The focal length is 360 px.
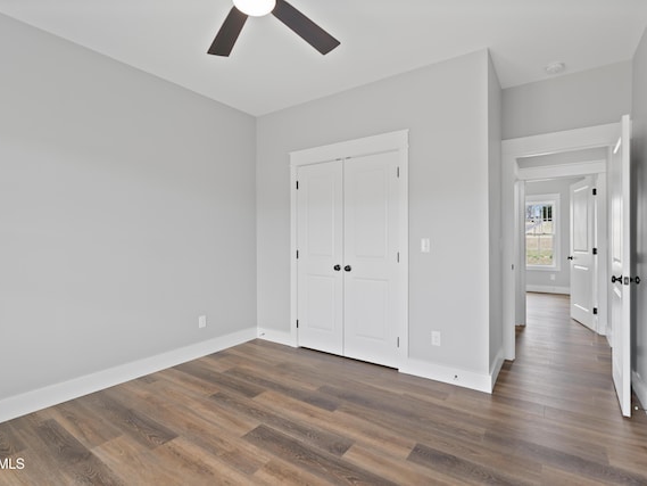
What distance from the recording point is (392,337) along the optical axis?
3364 mm

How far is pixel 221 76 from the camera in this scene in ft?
11.0

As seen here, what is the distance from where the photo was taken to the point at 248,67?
3170 millimetres

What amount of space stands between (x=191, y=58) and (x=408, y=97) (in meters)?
1.91

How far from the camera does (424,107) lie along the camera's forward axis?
315cm

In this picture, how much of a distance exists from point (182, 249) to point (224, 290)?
2.32 feet

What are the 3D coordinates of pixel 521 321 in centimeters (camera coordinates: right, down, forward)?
(281, 111, 502)

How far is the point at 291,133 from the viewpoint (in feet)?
13.4

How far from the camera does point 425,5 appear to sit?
2.33 m

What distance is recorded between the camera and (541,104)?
3.37 metres

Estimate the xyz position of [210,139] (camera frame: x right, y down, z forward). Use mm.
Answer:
(-1211, -1115, 3868)

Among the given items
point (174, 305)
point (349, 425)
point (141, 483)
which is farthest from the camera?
point (174, 305)

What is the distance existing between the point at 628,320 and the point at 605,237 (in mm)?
2585

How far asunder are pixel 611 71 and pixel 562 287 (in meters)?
6.10

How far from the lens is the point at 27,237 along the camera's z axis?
2541 mm

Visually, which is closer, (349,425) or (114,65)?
(349,425)

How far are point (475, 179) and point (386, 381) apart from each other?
186cm

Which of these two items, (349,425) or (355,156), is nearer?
(349,425)

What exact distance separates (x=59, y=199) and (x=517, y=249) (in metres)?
5.14

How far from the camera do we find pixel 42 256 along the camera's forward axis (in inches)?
103

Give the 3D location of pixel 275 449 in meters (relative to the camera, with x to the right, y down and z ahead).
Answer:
(-0.28, 1.21, 2.10)

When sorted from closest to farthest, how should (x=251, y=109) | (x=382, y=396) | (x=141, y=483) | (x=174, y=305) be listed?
(x=141, y=483) → (x=382, y=396) → (x=174, y=305) → (x=251, y=109)

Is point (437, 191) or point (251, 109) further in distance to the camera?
point (251, 109)
